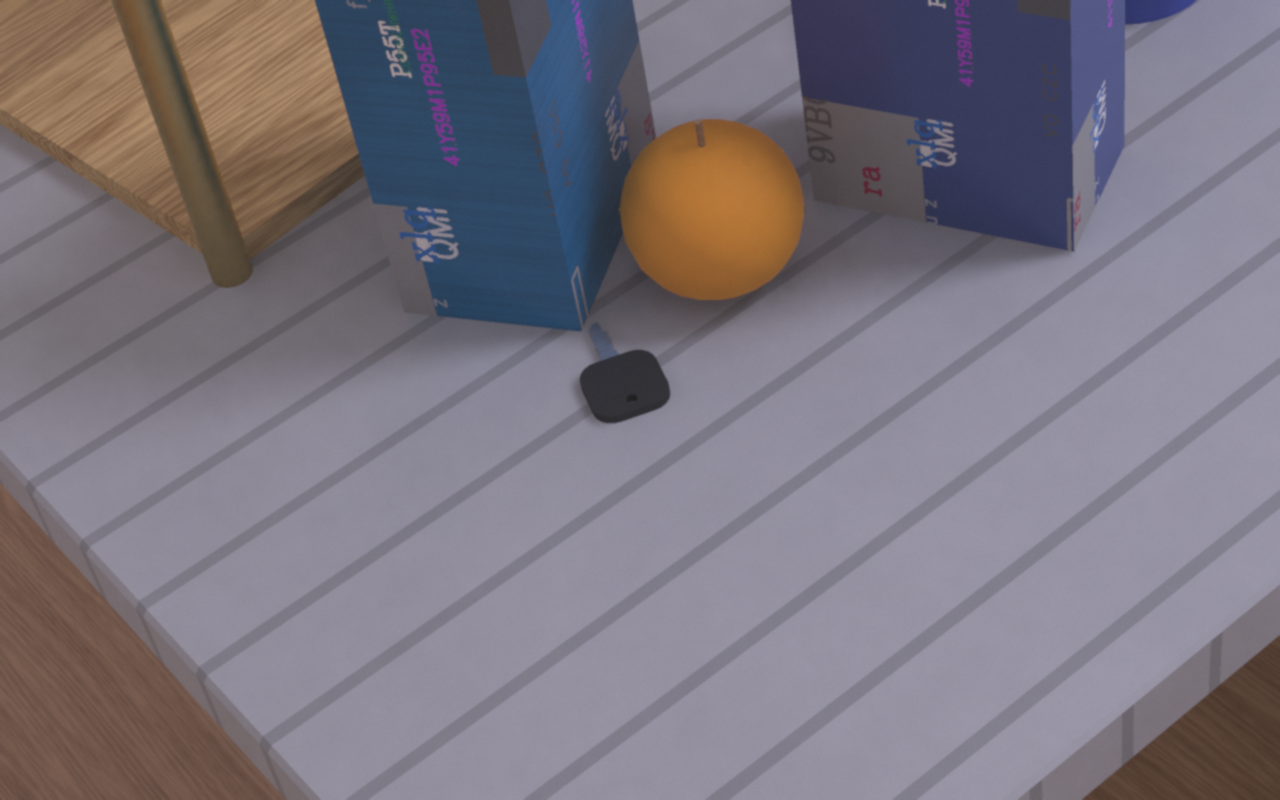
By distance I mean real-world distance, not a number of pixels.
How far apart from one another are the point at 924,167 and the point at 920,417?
0.097 metres

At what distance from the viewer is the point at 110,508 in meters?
0.822

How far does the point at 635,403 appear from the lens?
0.817 m

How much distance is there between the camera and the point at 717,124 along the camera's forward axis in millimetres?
829

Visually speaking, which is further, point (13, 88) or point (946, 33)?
point (13, 88)

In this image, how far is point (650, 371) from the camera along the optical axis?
2.713 feet

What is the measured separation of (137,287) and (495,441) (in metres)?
0.168

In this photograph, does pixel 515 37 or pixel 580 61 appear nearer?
pixel 515 37

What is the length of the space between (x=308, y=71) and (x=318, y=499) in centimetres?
22.0

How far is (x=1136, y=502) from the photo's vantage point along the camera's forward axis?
76.2 centimetres

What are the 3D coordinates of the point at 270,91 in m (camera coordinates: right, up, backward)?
(-0.144, 0.120, -0.953)

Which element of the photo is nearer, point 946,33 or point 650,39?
point 946,33

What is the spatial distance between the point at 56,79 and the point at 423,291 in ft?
0.715

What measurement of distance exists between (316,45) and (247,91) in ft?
0.116

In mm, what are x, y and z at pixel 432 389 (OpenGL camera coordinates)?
(-71, 4, -840)

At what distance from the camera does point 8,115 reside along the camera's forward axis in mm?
968

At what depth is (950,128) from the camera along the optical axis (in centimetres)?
82.7

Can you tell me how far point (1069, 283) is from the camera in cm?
83.3

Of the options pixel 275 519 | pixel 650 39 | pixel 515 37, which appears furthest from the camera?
pixel 650 39

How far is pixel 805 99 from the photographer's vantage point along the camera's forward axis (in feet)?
2.775

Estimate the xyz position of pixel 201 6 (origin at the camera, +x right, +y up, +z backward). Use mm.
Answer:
(-179, 161, -999)

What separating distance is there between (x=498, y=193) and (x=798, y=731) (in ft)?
0.694

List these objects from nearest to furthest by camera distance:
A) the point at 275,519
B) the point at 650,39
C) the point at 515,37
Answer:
the point at 515,37, the point at 275,519, the point at 650,39
